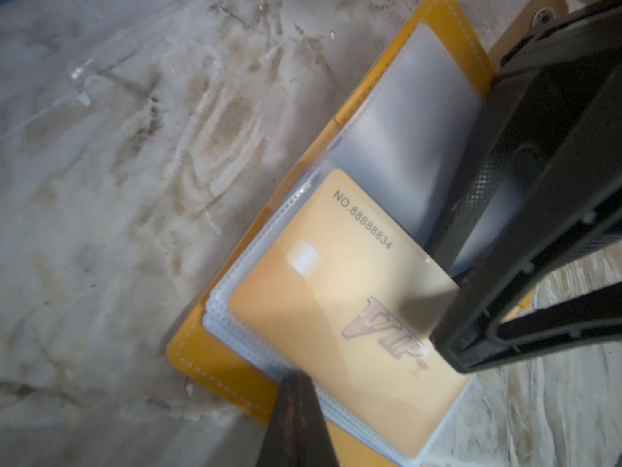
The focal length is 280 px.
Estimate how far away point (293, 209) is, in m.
0.09
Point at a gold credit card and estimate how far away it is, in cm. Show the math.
Pixel: (344, 295)
Edge pixels: (280, 235), (462, 389)
Apparent size = √((462 - 280)² + (389 - 235)²) = 238 px
Actual size ≈ 8.3 cm
Distance from the camera = focal length × actual size / apparent size = 280 × 8.3 / 238 = 9.8 cm
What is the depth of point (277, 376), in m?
0.09
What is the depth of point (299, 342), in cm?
9.1
